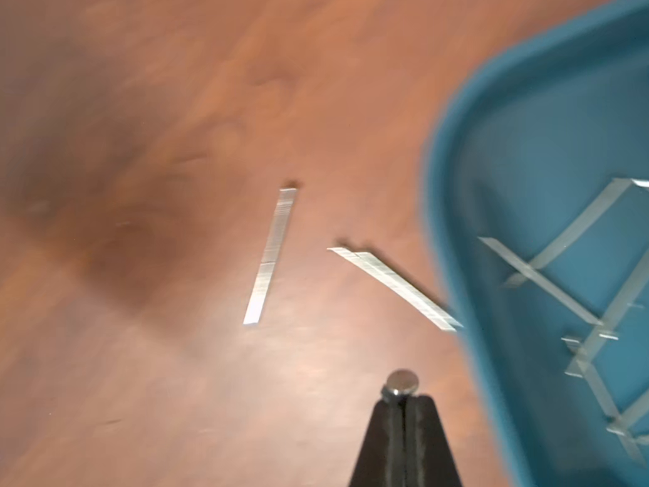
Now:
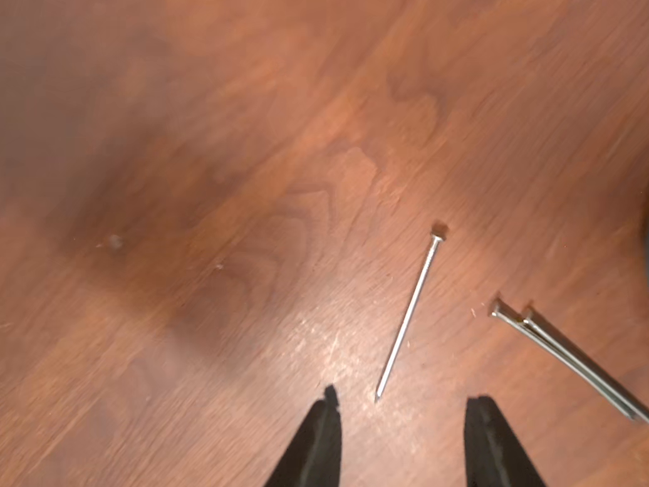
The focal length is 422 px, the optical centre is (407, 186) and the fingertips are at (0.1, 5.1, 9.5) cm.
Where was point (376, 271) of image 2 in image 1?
[246, 221]
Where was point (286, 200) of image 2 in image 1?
[175, 167]
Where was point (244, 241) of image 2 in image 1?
[143, 201]
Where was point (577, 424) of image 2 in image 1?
[415, 342]
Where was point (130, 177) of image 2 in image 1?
[54, 154]
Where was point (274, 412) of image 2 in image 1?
[169, 344]
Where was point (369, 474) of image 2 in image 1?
[247, 395]
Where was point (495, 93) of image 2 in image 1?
[330, 75]
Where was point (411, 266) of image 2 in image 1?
[271, 215]
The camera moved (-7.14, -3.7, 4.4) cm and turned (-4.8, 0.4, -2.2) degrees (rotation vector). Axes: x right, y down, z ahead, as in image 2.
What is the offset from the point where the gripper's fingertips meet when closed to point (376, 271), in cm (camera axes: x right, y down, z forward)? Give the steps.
Same point in image 1: (246, 221)
Lens distortion: small
Corrected for the turn = (246, 221) rotated by (4.8, -0.4, 2.2) degrees = (243, 179)
Disparity in x = 243 - 376 = -133 px
Pixels from centre = 243 - 407 = -164 px
Depth = (focal length * move right - pixels from centre * move ahead) / disparity = (422 * (-7.14) - (-164) * 4.4) / (-133) = (-3013.08 - (-721.6)) / (-133) = -2291.48 / (-133) = 17.2 cm
Right of the camera ~ -1.3 cm
Down from the camera ~ 3.3 cm
From the fingertips = (right, down, depth) - fingertips = (-1.3, 3.3, 17.2) - (0.1, 5.1, 9.5) = (-1.4, -1.8, 7.7) cm
Between the fingers? no
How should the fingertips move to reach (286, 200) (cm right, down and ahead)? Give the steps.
Same point in image 1: (175, 167)
Lens distortion: small
Corrected for the turn = (175, 167) rotated by (4.8, -0.4, 2.2) degrees = (171, 122)
Disparity in x = 171 - 286 = -115 px
Pixels from centre = 171 - 407 = -236 px
Depth = (focal length * move right - pixels from centre * move ahead) / disparity = (422 * (-7.14) - (-236) * 4.4) / (-115) = (-3013.08 - (-1038.4)) / (-115) = -1974.68 / (-115) = 17.2 cm
Right of the camera = (x - centre x) * depth / focal length = (286 - 407) * 17.2 / 422 = -4.9 cm
Down from the camera = (y - centre y) * depth / focal length = (200 - 186) * 17.2 / 422 = 0.6 cm
From the fingertips = (right, down, depth) - fingertips = (-4.9, 0.6, 17.2) - (0.1, 5.1, 9.5) = (-5.0, -4.5, 7.7) cm
Between the fingers? no
